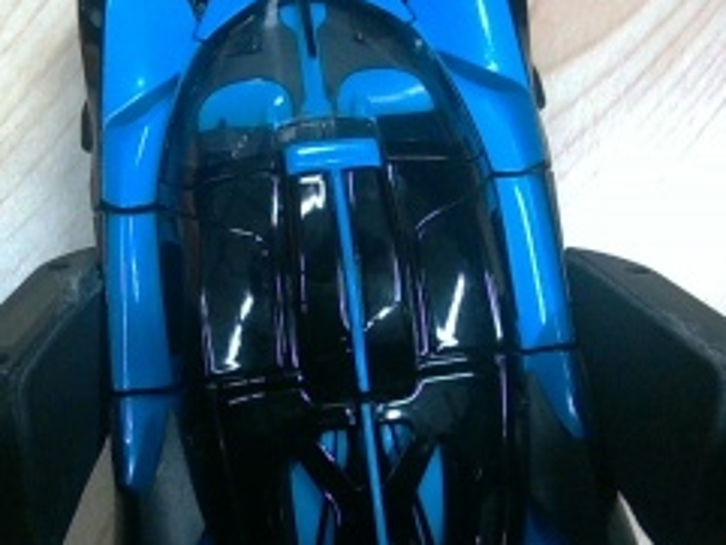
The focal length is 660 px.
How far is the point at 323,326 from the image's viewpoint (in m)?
0.08

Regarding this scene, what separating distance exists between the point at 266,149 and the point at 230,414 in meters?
0.03

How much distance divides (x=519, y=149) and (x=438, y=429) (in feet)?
0.12

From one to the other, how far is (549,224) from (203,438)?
0.166 ft

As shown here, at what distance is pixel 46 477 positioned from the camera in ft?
0.22

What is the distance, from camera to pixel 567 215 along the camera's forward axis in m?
0.12

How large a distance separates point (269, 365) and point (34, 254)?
0.06 meters

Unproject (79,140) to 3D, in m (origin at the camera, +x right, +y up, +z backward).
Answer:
(-0.051, 0.024, -0.112)

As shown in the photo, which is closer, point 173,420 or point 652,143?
point 173,420

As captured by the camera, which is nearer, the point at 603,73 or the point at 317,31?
the point at 317,31

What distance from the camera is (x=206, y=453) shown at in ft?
0.24

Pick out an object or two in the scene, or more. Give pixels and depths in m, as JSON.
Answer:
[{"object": "blue toy car", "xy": [323, 254], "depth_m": 0.077}]

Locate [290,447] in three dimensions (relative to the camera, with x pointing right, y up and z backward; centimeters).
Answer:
(-0.8, -2.0, -7.4)

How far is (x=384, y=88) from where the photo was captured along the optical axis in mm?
83

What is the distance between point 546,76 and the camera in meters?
0.12

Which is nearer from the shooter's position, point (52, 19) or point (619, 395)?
point (619, 395)

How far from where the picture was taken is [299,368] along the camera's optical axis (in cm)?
7.5

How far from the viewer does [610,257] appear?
0.09 meters
